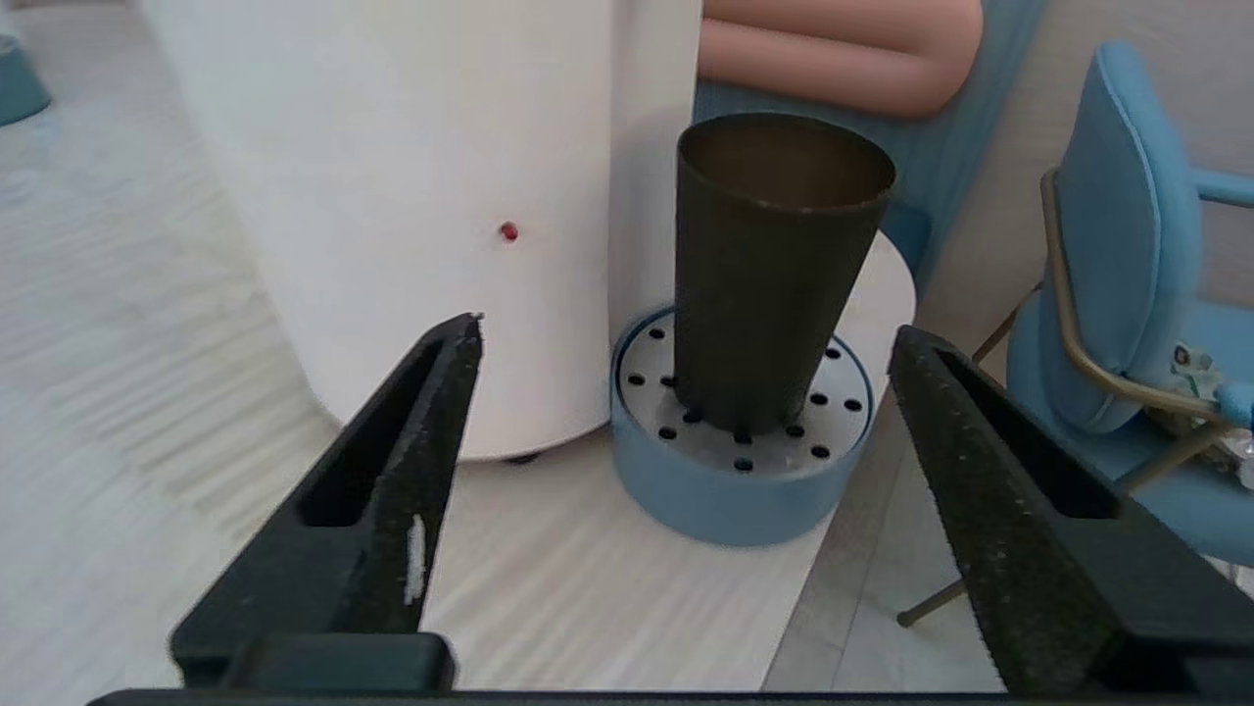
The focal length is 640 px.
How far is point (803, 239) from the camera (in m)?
0.20
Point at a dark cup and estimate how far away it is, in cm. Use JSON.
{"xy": [786, 177], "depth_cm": 25.5}
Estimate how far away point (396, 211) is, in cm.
21.7
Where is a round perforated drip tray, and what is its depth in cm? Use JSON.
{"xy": [795, 452], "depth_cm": 26.8}
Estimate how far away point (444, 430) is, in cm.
10.8
